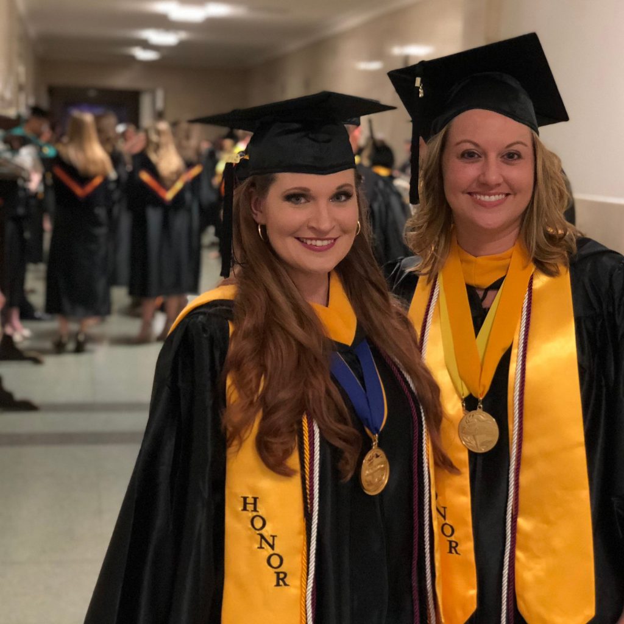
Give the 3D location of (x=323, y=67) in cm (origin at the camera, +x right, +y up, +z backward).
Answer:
(19, 420, -1587)

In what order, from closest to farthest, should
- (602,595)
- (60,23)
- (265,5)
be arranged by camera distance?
(602,595)
(265,5)
(60,23)

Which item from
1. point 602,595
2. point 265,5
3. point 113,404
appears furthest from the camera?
point 265,5

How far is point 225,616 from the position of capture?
1784 mm

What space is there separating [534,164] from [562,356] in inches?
17.8

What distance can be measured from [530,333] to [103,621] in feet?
3.58

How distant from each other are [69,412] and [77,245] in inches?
92.6

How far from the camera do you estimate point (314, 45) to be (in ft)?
54.1

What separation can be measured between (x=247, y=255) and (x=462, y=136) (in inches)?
25.4

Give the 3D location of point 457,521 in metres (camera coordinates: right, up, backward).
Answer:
(0.32, -0.46, -2.01)

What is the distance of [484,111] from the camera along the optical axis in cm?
216

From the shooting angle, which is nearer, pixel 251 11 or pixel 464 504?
pixel 464 504

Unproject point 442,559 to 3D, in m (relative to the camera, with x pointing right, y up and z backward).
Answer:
(0.29, -0.55, -2.05)

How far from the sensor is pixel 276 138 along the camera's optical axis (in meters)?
1.88

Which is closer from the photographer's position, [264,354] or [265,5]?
[264,354]

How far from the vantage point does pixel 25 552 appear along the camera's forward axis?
3.92 m

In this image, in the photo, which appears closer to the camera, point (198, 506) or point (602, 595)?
point (198, 506)

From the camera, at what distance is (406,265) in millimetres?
2424

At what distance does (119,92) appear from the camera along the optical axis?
27328mm

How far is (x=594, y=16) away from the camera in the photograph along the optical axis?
13.3ft

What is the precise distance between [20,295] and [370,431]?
6.88 m

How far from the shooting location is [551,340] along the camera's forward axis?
2070 mm

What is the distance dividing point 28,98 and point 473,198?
58.9ft
